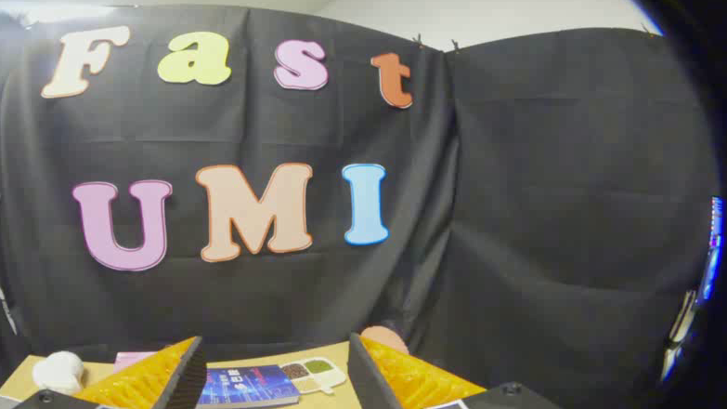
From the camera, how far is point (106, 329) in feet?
2.055

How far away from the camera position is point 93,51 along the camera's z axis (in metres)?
0.589

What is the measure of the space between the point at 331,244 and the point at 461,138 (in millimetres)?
731

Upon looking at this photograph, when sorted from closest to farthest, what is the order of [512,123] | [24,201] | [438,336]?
[24,201] < [512,123] < [438,336]

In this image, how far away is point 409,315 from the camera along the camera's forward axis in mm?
1159

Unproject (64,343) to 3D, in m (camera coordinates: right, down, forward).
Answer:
(-0.934, 0.527, 0.519)

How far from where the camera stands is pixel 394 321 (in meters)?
1.149

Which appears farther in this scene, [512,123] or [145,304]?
[512,123]

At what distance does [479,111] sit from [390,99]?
14.49 inches

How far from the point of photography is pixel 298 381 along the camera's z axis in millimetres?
641

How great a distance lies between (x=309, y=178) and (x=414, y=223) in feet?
1.456

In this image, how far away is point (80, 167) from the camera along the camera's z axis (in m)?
0.615

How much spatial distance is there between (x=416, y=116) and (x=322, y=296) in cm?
87.0

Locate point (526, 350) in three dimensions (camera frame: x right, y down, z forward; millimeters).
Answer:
(616, 545, 835)

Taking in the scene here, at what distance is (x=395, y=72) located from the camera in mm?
1157

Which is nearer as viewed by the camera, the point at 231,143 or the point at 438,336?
the point at 231,143

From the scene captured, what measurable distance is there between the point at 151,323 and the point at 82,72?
1.008 meters

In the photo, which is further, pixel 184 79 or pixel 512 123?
pixel 512 123

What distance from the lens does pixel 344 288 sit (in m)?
1.055

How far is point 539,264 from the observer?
0.895 meters

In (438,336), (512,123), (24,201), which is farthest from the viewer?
(438,336)

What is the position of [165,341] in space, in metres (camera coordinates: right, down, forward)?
(-0.612, 0.515, 0.735)

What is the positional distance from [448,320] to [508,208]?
0.549 meters
